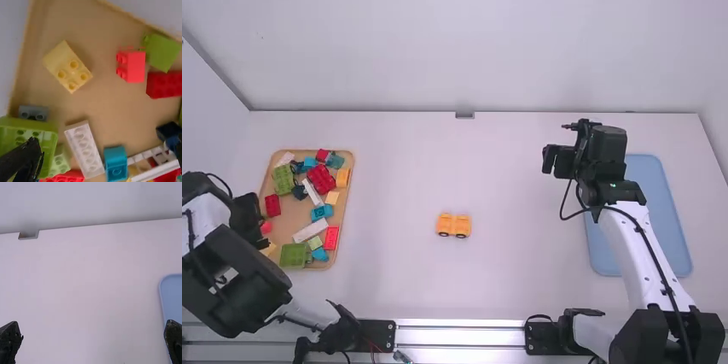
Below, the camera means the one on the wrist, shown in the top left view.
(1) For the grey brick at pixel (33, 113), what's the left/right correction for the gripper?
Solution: Close to 0.084 m left.
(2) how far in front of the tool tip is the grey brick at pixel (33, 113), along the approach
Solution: Something like 0.071 m.
